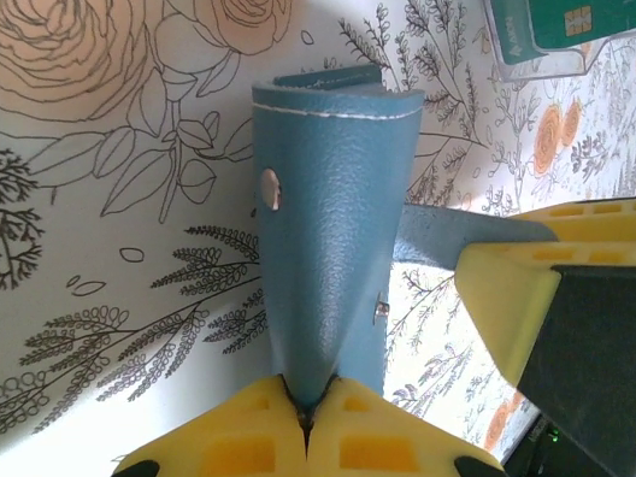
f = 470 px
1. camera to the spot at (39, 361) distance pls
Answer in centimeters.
Depth: 8.4 centimeters.
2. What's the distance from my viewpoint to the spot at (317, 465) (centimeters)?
The depth is 6.2 centimeters.
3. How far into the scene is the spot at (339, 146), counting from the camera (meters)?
Estimated at 0.066 meters.
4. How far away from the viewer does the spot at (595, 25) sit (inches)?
Approximately 6.9 inches.
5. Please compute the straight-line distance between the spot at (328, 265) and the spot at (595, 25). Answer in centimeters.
Estimated: 16.5 centimeters.
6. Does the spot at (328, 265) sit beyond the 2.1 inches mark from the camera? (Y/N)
Y
